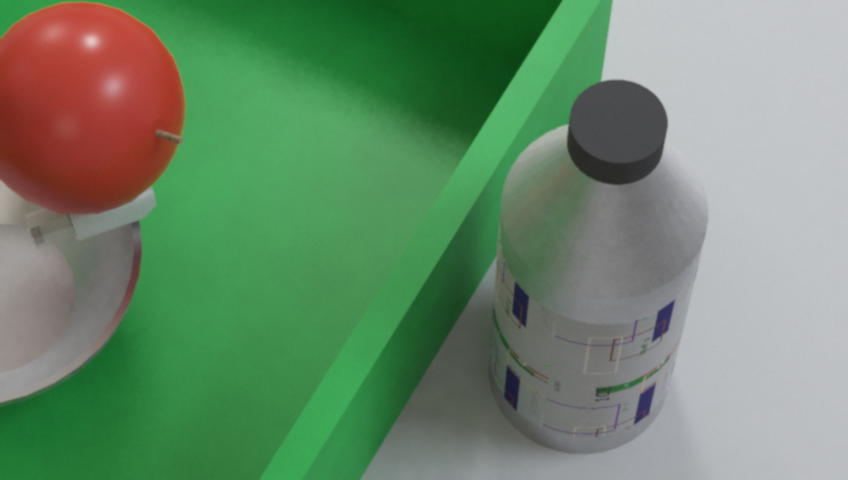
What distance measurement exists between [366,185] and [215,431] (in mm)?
117

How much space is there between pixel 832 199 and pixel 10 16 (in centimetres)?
33.4

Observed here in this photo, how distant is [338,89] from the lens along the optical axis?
909 millimetres

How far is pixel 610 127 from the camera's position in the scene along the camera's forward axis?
69.9 cm

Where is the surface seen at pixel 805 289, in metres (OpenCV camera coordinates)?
(0.144, 0.019, 0.871)

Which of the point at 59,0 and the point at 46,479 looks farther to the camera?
the point at 59,0

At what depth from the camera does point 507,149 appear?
0.812 metres

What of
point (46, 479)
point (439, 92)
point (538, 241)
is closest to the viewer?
point (538, 241)

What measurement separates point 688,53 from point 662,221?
213 mm

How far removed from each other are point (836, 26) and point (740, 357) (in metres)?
0.156

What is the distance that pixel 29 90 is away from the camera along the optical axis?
0.768m

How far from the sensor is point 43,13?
0.788 metres

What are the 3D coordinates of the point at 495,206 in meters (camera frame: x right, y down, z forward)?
(0.026, -0.012, 0.835)

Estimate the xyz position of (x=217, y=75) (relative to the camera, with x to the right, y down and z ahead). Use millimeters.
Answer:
(-82, -65, 911)

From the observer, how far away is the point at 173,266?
2.853 ft

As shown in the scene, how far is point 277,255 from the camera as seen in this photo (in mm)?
872

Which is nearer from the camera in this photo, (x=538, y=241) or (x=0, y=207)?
(x=538, y=241)

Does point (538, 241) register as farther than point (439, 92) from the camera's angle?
No

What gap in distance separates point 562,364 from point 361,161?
0.154 m

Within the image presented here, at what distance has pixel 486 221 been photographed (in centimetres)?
83.3

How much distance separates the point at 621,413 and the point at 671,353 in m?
0.030

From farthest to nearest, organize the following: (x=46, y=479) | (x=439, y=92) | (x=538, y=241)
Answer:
(x=439, y=92), (x=46, y=479), (x=538, y=241)

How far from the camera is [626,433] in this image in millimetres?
830
